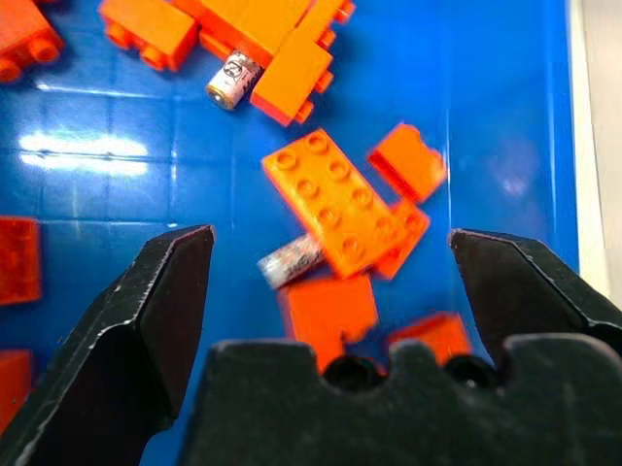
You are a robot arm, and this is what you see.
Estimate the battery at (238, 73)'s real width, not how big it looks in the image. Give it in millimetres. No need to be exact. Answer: Close to 12 millimetres.
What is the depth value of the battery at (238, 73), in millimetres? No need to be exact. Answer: The camera is 142 millimetres from the battery at (238, 73).
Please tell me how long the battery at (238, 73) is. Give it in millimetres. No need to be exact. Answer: Somewhere around 21 millimetres.
